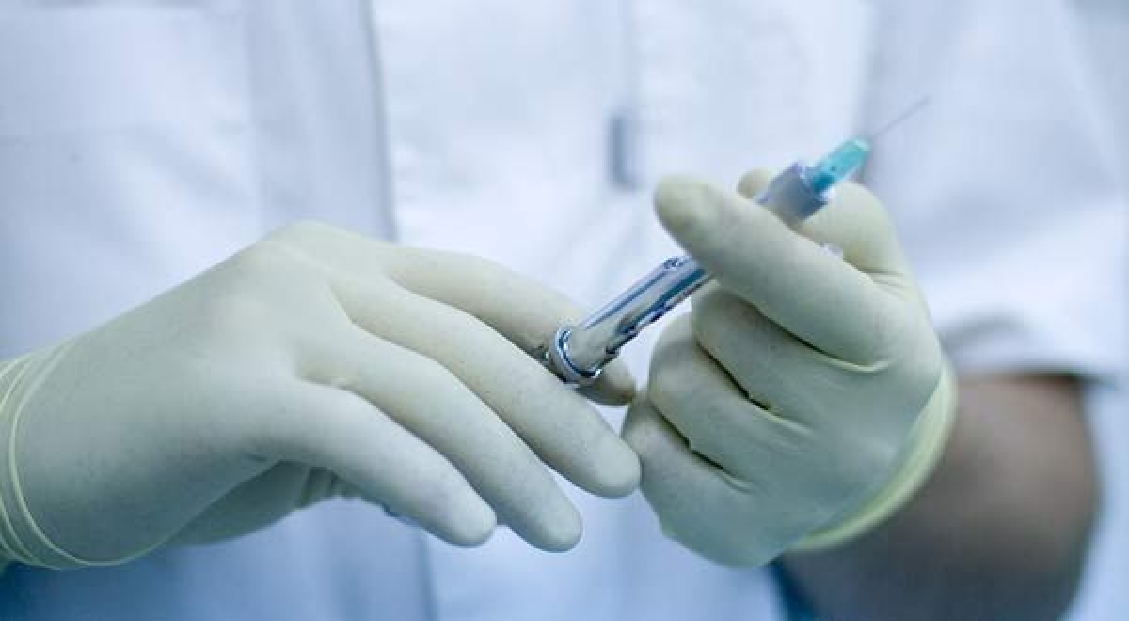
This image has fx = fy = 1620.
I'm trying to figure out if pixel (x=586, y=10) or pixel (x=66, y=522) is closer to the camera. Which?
Pixel (x=66, y=522).
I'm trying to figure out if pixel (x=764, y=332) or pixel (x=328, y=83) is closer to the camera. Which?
Pixel (x=764, y=332).
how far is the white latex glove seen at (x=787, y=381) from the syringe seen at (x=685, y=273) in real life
Approx. 4.6 cm.
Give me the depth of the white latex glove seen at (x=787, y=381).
Approx. 44.5 cm.
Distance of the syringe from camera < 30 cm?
No.
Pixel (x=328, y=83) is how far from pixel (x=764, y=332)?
Approx. 16.9 cm.
